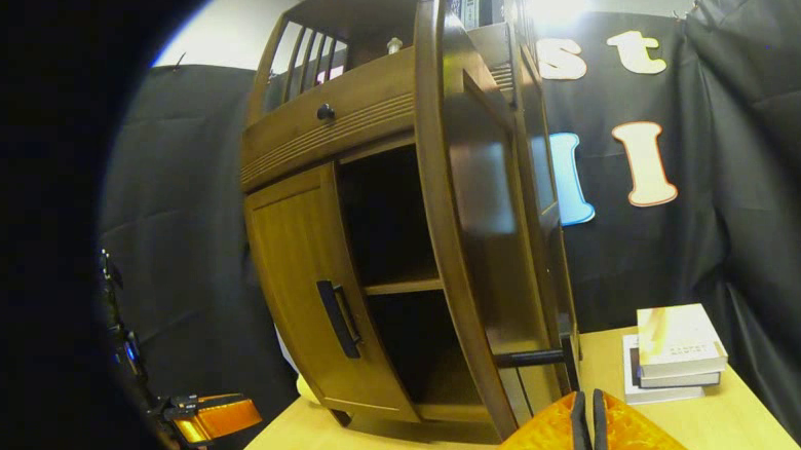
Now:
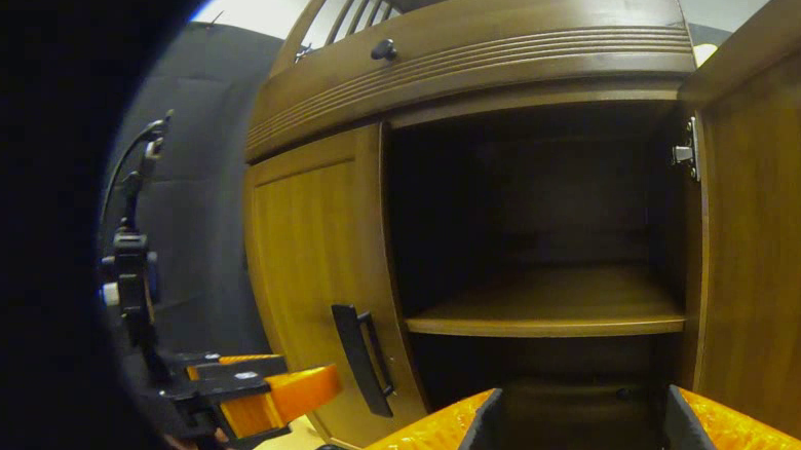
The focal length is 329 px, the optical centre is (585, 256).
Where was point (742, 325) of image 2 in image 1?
[523, 267]
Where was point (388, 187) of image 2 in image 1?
[343, 203]
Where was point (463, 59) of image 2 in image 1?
[374, 115]
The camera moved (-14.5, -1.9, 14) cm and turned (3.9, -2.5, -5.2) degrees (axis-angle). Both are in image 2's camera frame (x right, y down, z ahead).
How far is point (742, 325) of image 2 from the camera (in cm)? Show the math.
In image 1: (523, 267)
Lens distortion: too large to triangulate
Depth by eye ≈ 18.0 cm
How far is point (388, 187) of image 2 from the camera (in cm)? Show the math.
In image 1: (343, 203)
Lens distortion: too large to triangulate
Depth by eye ≈ 26.5 cm
